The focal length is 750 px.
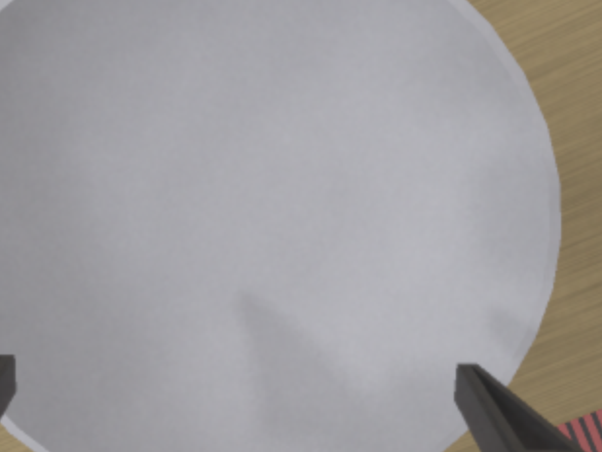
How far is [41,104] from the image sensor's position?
214 mm

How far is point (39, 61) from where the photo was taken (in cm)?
20.4

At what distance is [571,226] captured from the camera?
253mm

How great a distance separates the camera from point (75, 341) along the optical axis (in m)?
0.241

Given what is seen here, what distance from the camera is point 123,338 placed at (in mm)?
249
